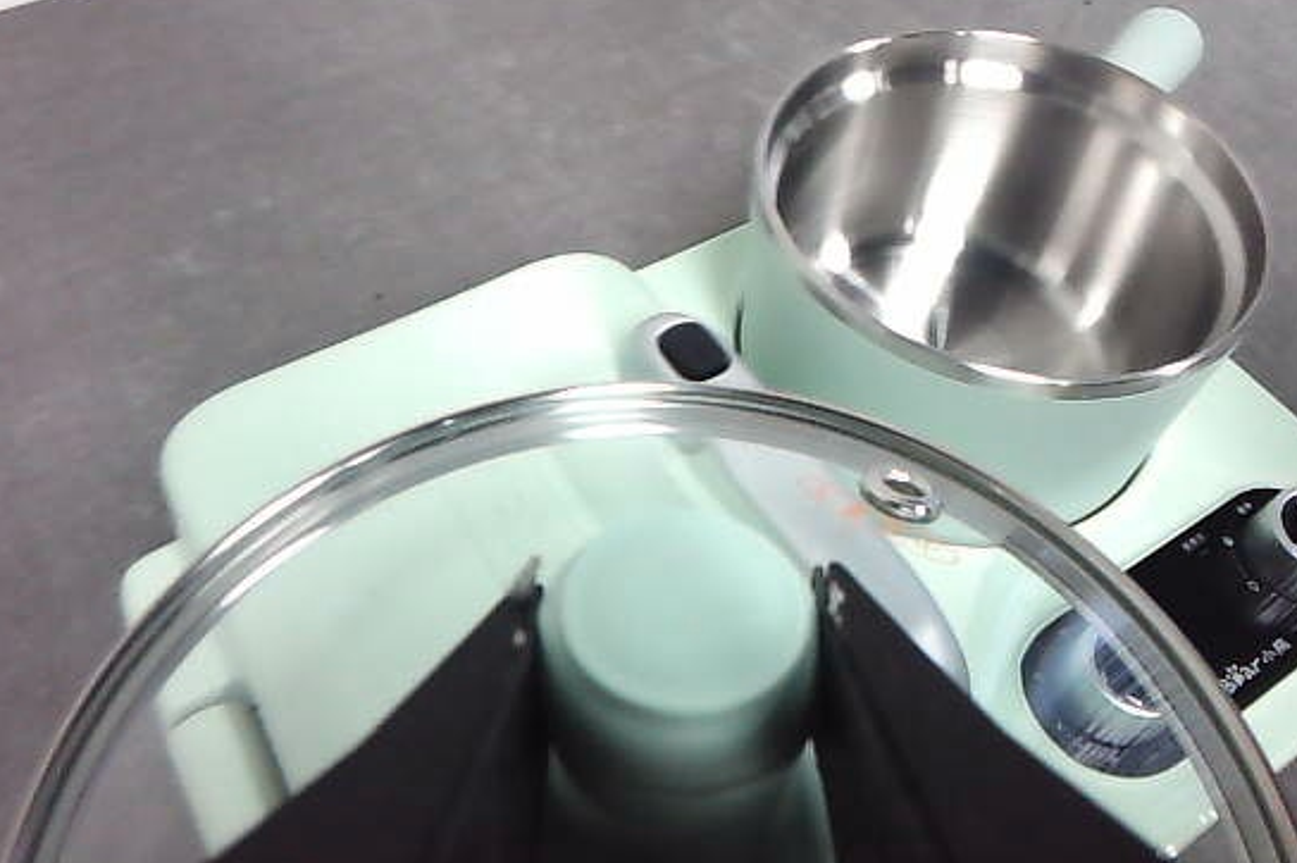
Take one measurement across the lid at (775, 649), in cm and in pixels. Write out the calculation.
True size: about 14.7 cm
Opposite edges: (115, 649), (1190, 649)
Size in the image = 1190 - 115 = 1075 px
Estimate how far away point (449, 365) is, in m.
0.35
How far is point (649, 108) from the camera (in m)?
0.57
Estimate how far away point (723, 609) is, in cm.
10.4
